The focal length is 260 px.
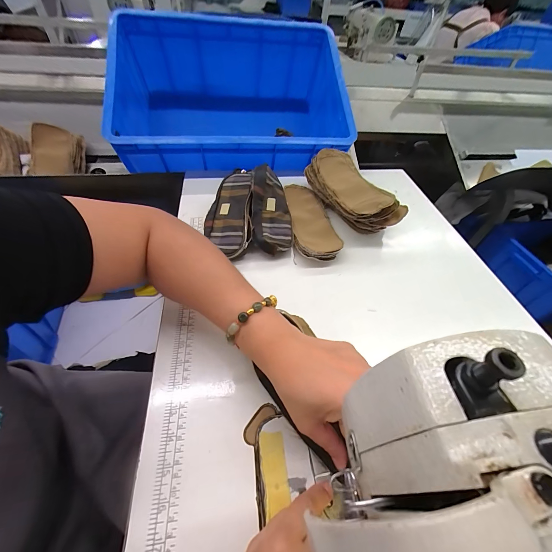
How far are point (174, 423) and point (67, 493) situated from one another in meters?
0.159

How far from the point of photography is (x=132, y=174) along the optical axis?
0.577 meters

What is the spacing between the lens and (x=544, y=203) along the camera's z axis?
1.070 metres

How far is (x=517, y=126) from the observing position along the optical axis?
3.373ft

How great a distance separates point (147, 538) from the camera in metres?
0.217

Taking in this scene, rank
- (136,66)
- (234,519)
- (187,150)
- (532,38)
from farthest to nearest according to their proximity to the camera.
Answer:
(532,38) > (136,66) > (187,150) > (234,519)

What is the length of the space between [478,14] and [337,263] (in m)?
2.385

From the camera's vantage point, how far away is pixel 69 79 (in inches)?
28.91

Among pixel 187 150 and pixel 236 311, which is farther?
pixel 187 150

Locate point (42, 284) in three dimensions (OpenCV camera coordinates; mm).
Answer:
(-197, 7, 219)

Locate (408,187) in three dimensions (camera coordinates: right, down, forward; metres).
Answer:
(0.308, -0.205, 0.603)

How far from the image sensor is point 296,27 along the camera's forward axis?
655 mm

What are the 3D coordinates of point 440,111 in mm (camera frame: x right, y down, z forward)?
(562, -562, 888)

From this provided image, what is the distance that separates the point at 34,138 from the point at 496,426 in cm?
92.9

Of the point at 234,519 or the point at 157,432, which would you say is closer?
the point at 234,519

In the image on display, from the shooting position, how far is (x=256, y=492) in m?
0.239

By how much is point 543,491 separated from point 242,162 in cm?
61.7

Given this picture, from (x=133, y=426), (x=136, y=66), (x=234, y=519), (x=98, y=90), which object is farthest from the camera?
(x=98, y=90)

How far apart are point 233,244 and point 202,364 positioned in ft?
0.617

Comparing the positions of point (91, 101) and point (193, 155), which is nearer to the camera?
point (193, 155)

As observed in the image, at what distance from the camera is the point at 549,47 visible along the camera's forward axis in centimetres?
120.6

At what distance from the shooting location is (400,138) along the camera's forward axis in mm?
904

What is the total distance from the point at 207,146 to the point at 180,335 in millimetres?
405
